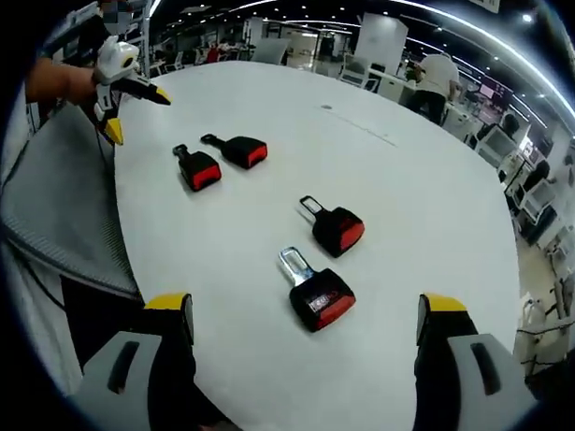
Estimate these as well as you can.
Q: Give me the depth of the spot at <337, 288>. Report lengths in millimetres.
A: Around 184 millimetres.
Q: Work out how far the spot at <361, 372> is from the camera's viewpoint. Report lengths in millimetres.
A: Roughly 142 millimetres from the viewpoint.
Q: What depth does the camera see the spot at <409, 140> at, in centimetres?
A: The depth is 62.1 centimetres.
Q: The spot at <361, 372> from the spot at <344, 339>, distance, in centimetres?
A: Looks like 4.3 centimetres.
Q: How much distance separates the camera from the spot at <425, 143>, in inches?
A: Estimated at 25.6 inches.
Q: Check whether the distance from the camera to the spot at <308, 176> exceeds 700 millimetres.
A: No
